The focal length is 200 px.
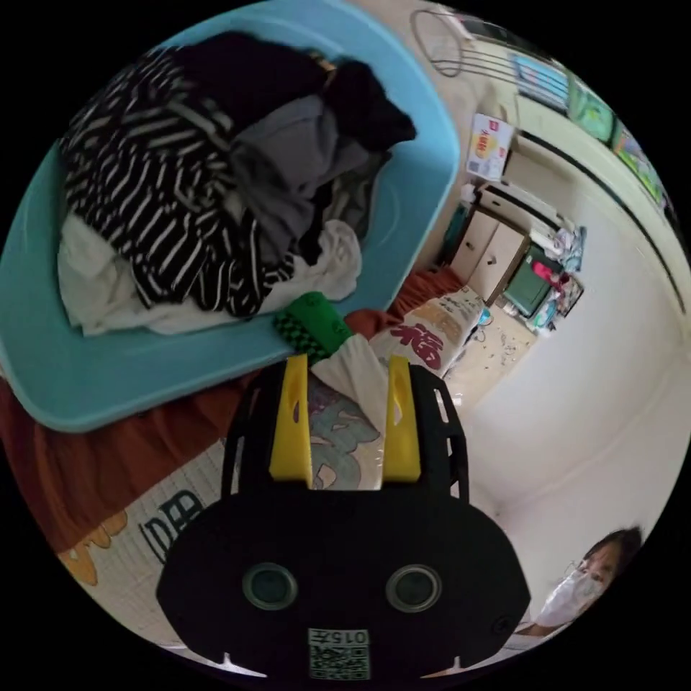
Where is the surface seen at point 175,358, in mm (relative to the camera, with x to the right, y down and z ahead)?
(-177, 5, 162)

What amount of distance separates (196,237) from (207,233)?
0.53 inches

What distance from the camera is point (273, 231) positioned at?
0.669 ft

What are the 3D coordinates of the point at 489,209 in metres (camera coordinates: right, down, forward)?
(0.821, -0.833, 0.818)

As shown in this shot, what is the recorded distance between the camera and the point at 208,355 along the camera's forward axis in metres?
0.186

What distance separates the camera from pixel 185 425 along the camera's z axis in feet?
0.490

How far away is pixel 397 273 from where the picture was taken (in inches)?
13.62

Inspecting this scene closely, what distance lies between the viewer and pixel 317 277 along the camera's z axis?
0.353 m

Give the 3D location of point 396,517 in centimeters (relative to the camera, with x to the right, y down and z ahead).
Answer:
(1.3, 4.5, 4.3)

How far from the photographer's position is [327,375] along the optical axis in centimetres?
22.9

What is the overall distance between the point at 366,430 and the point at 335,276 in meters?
0.286

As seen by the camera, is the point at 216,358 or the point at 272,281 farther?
the point at 272,281

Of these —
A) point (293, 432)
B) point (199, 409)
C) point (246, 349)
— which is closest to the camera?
point (293, 432)

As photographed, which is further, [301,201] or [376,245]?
[376,245]

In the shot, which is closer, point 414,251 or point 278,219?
point 278,219

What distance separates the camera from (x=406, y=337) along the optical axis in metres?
0.372

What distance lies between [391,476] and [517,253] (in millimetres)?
1302

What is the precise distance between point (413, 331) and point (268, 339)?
27.9cm

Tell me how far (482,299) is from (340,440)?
1.167m

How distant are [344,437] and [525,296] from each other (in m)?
1.493

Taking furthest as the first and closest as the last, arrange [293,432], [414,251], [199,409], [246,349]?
[414,251] > [246,349] > [199,409] > [293,432]

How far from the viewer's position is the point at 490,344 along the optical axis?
1441mm

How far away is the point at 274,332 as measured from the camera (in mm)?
255
